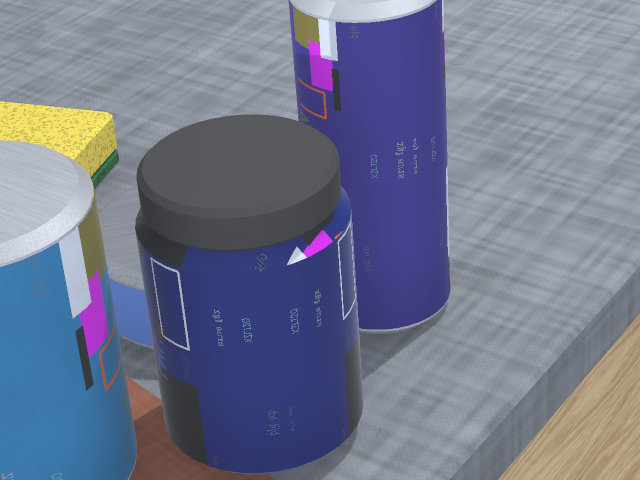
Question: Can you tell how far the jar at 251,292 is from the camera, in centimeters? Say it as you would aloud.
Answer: forty-six centimetres

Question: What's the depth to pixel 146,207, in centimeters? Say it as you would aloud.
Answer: forty-seven centimetres

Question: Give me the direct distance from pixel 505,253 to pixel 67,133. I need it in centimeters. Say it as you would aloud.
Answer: twenty centimetres

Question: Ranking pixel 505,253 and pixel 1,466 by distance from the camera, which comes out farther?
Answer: pixel 505,253

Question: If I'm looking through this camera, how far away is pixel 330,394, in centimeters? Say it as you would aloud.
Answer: forty-nine centimetres

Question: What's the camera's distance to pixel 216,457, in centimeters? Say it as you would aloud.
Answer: fifty centimetres

